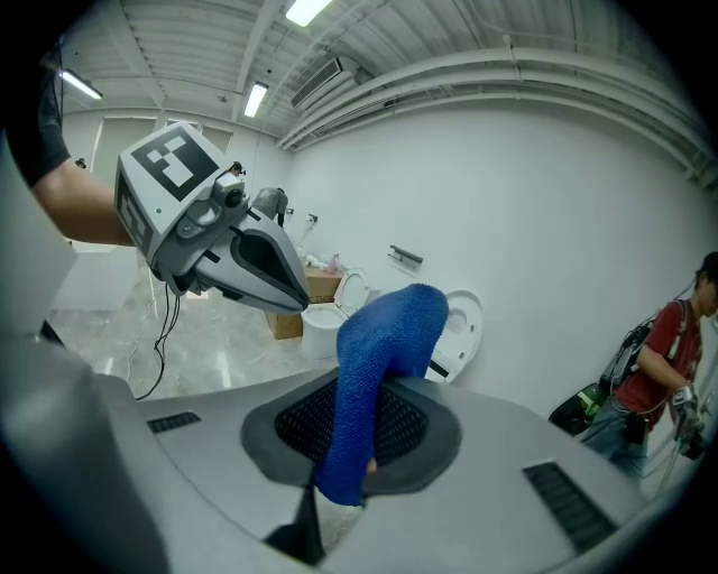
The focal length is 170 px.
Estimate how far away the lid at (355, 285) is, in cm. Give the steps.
True size ≈ 40.8 cm
Opposite edges: (343, 310), (363, 271)
Size in pixels = √((363 - 343)² + (310 - 271)²) = 44 px
Depth = focal length · true size / size in pixels = 170 · 40.8 / 44 = 157.6 cm
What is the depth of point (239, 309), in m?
1.643
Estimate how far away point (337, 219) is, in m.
2.203
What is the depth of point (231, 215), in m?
0.125
